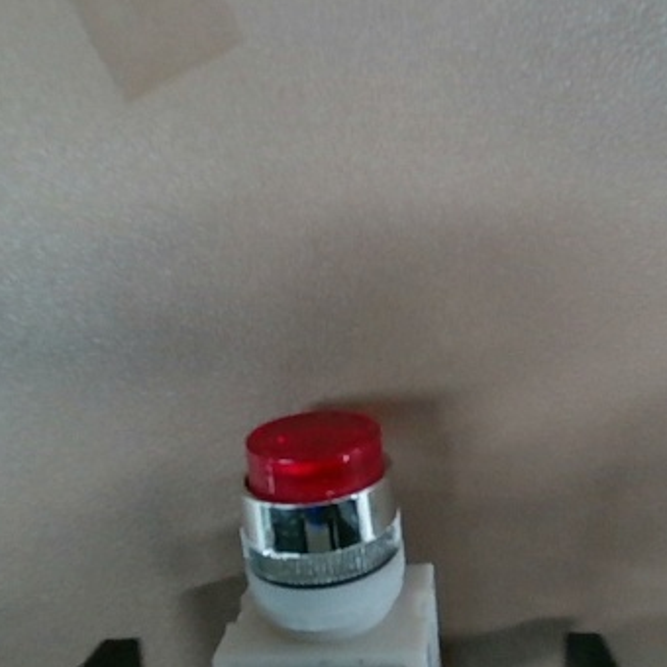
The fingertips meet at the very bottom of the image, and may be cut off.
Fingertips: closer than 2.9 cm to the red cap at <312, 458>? no
